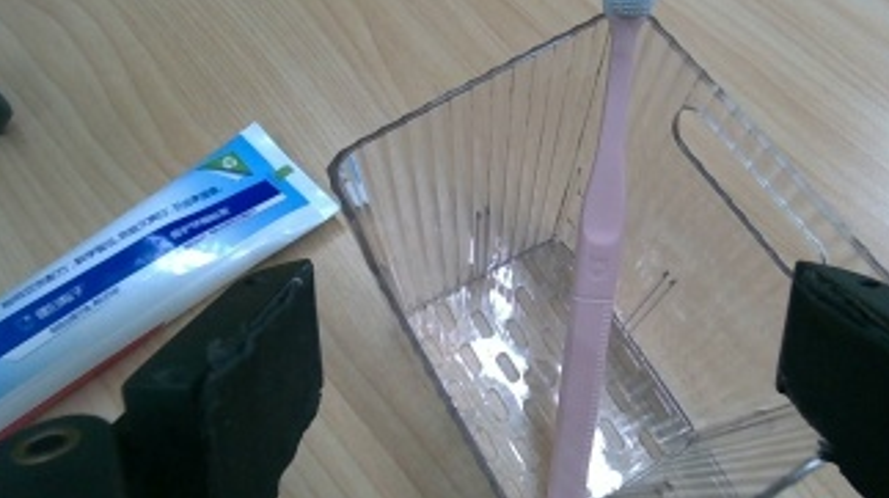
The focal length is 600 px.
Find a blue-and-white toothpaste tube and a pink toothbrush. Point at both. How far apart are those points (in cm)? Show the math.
Blue-and-white toothpaste tube: pixel (1, 364), depth ≈ 19.0 cm
Pink toothbrush: pixel (582, 394), depth ≈ 18.2 cm
Difference across the image ≈ 18.5 cm
Depth difference = 19.0 - 18.2 = 0.8 cm
Straight-line distance = √(difference across the image² + depth difference²) = √(18.5² + 0.8²) = 18.5 cm
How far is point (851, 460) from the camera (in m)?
0.082
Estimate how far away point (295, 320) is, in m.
0.085
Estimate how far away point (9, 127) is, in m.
0.265
